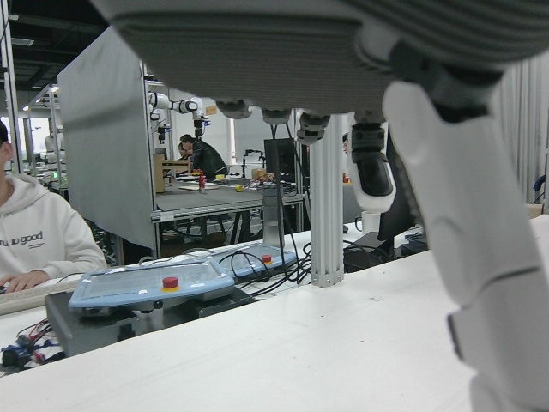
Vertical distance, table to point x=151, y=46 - 12.0 inches
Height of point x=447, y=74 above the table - 11.7 inches
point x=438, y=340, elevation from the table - 0.0 inches
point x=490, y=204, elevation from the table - 10.8 inches
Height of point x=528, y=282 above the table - 10.2 inches
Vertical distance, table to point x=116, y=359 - 0.0 inches
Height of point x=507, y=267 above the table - 10.3 inches
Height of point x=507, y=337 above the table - 9.8 inches
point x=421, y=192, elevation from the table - 10.8 inches
